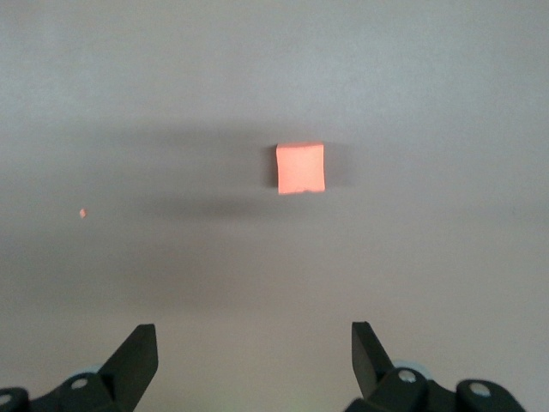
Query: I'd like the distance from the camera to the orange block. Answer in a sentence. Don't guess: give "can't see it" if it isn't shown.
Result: The camera sees the orange block at a depth of 44.3 centimeters.
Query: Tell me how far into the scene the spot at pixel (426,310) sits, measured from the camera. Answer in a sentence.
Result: The camera is separated from the spot at pixel (426,310) by 55.1 centimeters.
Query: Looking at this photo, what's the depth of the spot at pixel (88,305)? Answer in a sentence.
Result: The camera is separated from the spot at pixel (88,305) by 58.2 centimeters.
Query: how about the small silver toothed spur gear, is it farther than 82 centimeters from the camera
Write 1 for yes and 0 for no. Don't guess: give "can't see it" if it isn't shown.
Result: can't see it
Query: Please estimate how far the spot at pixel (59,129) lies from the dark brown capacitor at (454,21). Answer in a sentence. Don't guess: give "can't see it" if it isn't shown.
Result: can't see it
